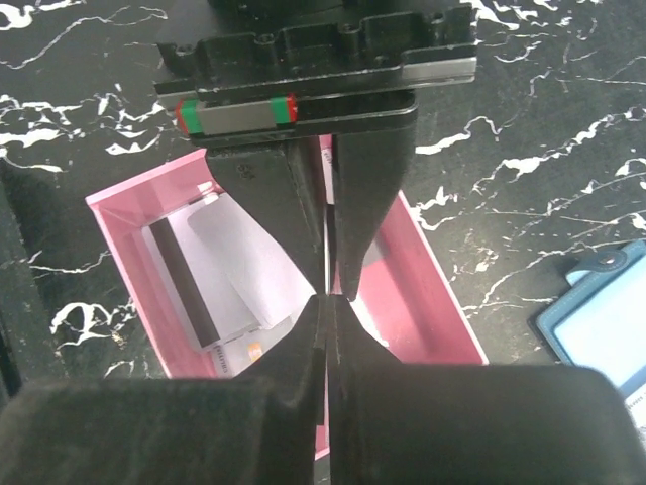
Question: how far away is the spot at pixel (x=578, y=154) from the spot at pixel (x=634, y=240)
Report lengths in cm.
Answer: 7.5 centimetres

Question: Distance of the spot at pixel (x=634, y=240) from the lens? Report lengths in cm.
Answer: 31.1 centimetres

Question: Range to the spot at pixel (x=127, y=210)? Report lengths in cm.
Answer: 24.8 centimetres

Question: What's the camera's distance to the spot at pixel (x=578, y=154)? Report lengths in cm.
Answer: 32.4 centimetres

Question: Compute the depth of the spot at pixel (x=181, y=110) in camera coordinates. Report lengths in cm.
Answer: 10.9 centimetres

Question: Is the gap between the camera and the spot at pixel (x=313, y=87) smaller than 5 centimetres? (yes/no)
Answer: no

